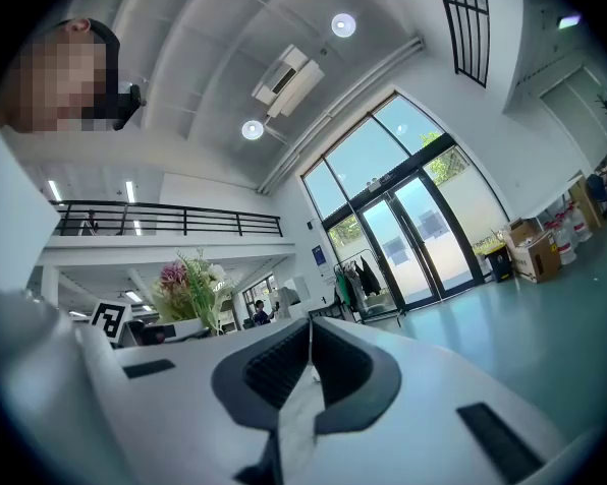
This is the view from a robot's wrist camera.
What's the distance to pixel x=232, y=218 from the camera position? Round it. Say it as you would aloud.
Three hundred eighty centimetres.
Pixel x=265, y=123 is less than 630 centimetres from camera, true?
Yep.
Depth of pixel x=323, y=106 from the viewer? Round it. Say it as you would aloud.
Three hundred thirty-seven centimetres.
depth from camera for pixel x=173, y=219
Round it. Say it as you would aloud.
Two hundred eighty-two centimetres.
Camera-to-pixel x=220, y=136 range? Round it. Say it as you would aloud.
Three hundred seventy-two centimetres.
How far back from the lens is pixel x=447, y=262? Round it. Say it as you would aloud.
Two hundred fourteen centimetres.
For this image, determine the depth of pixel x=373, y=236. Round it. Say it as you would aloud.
Three hundred nineteen centimetres.
